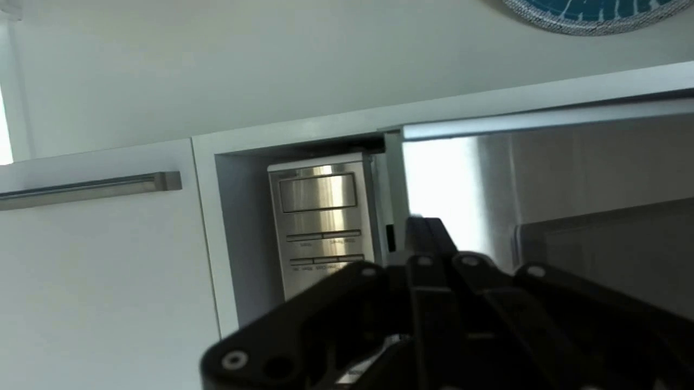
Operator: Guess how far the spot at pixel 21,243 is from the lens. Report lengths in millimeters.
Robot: Approximately 386 mm.
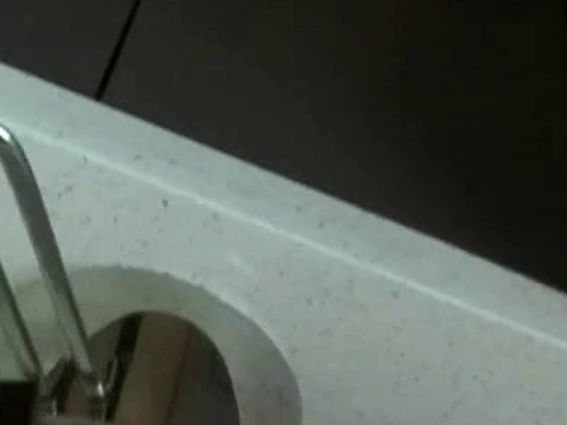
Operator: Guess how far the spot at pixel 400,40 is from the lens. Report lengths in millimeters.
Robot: Approximately 645 mm.
